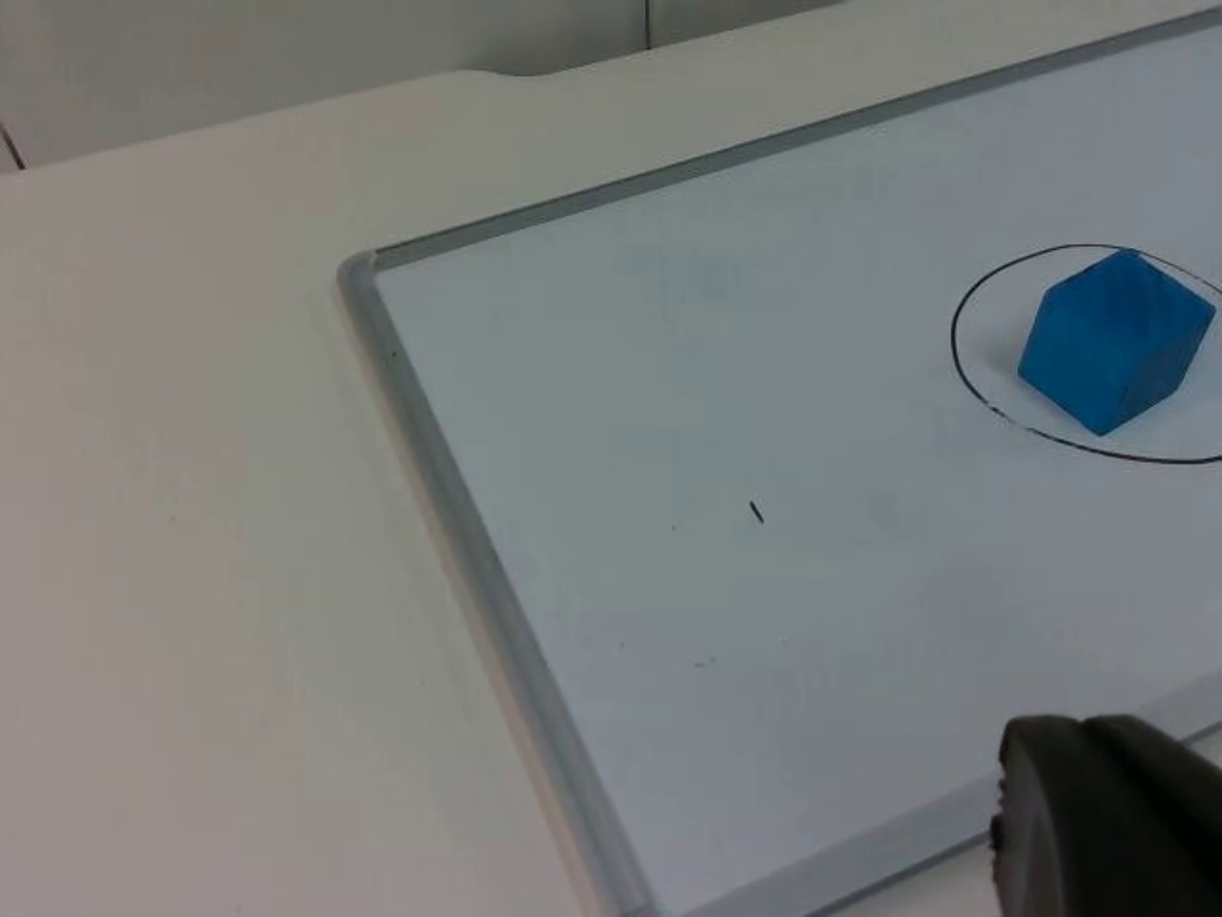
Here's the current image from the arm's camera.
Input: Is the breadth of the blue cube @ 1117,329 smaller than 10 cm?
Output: Yep
